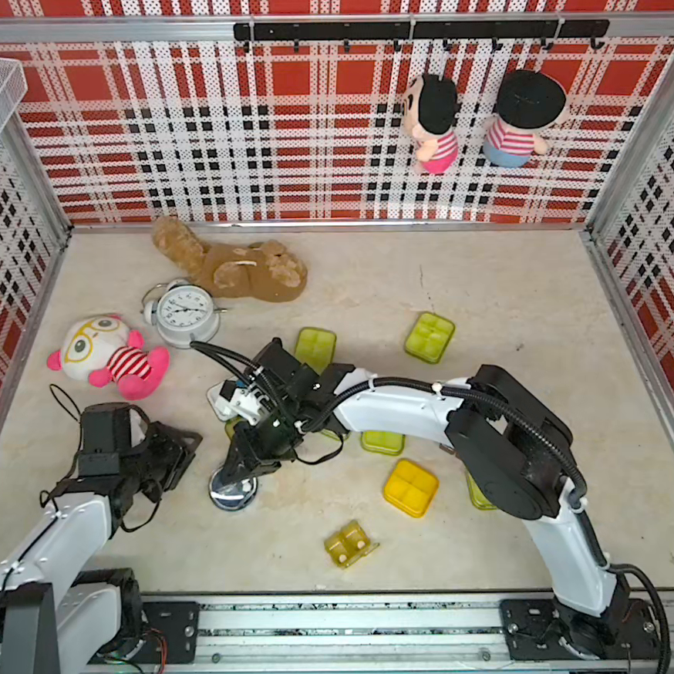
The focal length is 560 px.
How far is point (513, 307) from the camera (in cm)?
110.8
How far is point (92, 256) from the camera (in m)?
1.21
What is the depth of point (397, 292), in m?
1.13
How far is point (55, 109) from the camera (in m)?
1.05
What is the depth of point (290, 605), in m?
0.78
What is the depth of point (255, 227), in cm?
130.2
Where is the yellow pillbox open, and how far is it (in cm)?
(410, 489), 86.5 cm
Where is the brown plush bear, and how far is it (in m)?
(264, 271), 1.035 m
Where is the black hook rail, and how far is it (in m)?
(594, 28), 0.902 m
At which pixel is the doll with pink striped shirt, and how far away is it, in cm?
(431, 114), 97.3 cm
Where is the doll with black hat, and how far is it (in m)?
(528, 102), 0.946 m
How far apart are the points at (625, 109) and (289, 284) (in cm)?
70.9
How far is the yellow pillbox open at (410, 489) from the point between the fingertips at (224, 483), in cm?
28.3
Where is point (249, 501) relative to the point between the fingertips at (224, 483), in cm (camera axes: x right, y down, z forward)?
3.6, 3.2, 1.0
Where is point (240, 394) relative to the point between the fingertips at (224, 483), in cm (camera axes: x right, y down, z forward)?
2.2, -13.1, 0.6
